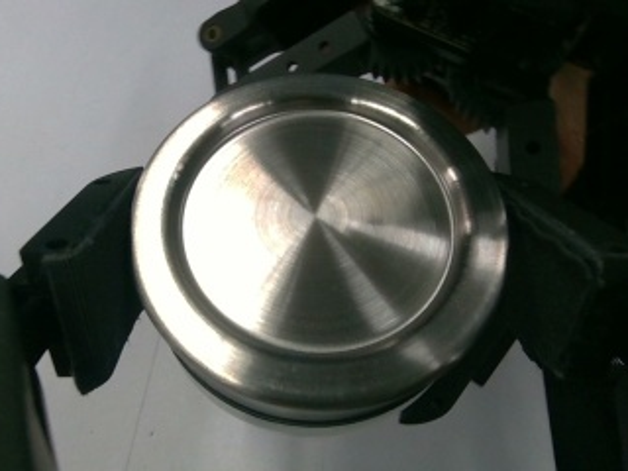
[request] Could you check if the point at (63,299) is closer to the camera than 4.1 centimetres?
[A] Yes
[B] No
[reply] [B]
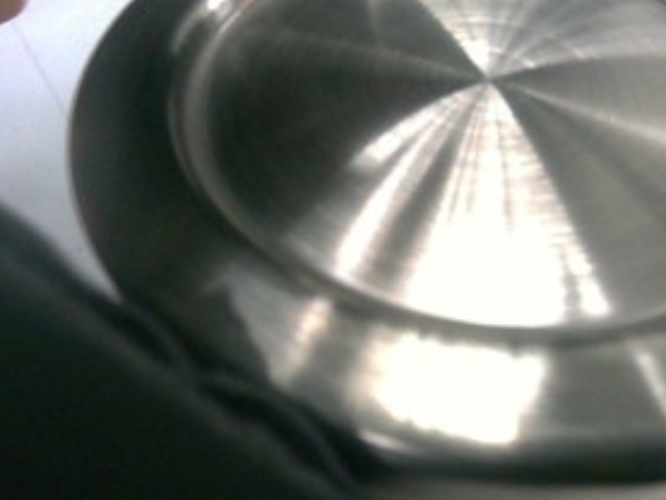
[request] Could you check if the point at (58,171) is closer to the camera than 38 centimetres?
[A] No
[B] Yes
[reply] [B]
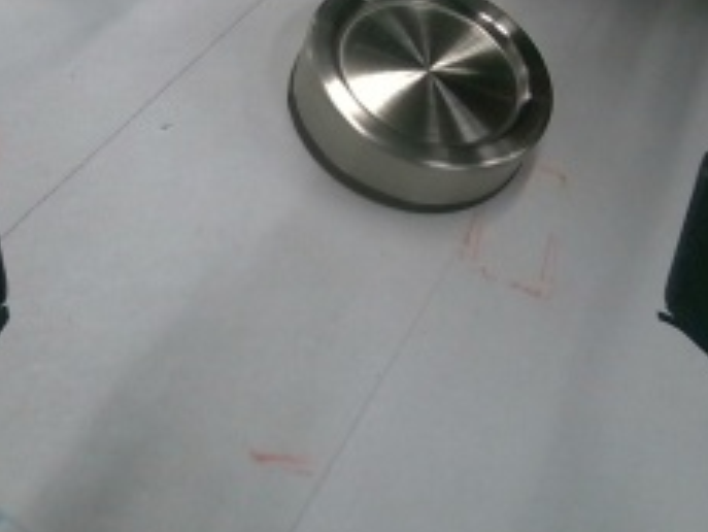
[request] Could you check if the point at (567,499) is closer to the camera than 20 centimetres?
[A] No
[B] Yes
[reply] [B]
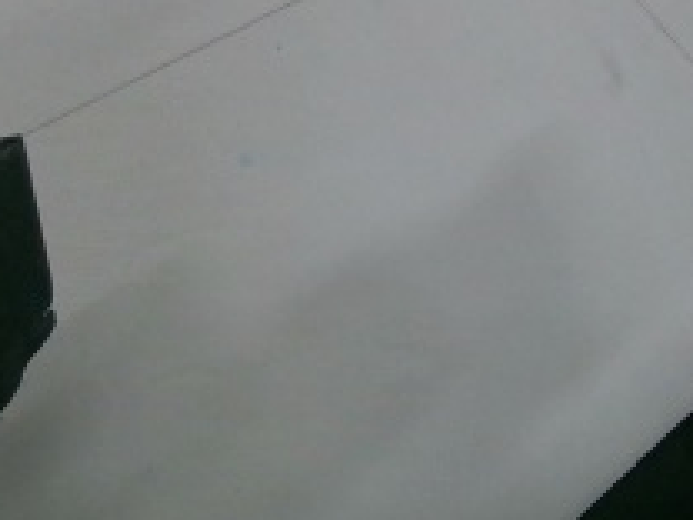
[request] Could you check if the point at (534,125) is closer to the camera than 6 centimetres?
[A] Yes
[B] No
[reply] [B]
